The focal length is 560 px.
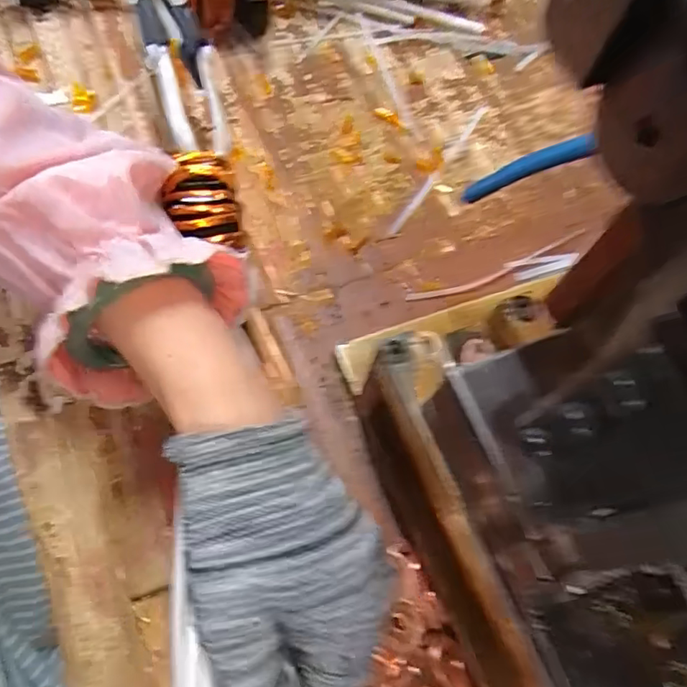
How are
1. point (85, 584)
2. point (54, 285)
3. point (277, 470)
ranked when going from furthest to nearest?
point (85, 584), point (54, 285), point (277, 470)

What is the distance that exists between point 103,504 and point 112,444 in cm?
3.3

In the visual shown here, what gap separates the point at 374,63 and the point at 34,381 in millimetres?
357

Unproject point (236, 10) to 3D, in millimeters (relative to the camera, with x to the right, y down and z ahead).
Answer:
(-86, -268, 447)

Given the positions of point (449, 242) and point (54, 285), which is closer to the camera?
point (54, 285)

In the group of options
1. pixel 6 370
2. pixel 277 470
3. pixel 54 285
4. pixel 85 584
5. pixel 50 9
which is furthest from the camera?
pixel 50 9

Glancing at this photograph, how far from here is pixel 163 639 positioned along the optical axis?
0.274m

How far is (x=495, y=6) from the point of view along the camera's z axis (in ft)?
1.624

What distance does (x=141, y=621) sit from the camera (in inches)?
10.85

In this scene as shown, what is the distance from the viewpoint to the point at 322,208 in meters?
0.398

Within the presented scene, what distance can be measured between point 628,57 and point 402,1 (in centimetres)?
40.1

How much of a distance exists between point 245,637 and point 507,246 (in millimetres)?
315

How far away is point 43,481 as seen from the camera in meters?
0.294

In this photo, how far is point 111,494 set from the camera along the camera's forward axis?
0.298 metres

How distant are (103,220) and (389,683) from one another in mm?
248

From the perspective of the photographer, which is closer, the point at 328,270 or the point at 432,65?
the point at 328,270

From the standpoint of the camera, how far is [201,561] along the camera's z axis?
17.9 centimetres

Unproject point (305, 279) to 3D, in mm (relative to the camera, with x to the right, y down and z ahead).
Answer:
(-26, -42, 373)

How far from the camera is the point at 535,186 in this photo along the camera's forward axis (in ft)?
1.378

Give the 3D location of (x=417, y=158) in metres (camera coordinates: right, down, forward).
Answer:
(0.055, -0.140, 0.429)

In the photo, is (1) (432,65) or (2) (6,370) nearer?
(2) (6,370)

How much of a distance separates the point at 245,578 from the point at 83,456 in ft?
0.567

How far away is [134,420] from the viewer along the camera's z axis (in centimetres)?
32.0
